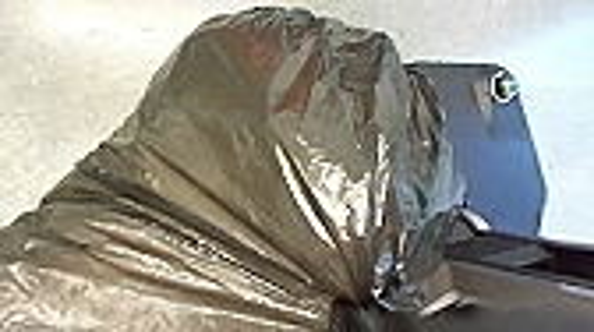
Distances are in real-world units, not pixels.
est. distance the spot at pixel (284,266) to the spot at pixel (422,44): 938 mm
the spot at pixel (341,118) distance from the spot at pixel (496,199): 505 mm
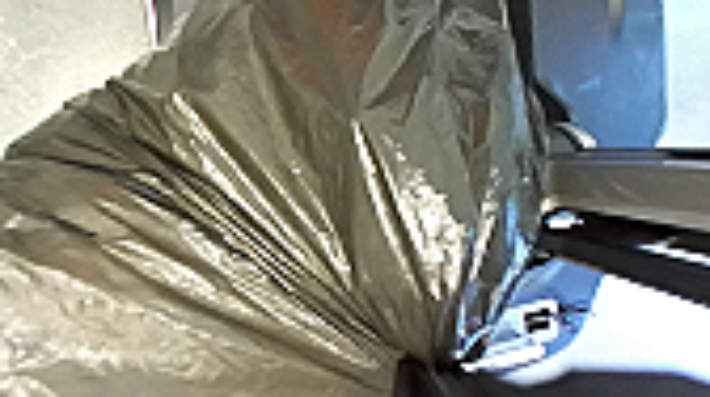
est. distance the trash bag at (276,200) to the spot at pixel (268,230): 10 mm
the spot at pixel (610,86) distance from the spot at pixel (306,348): 550 mm
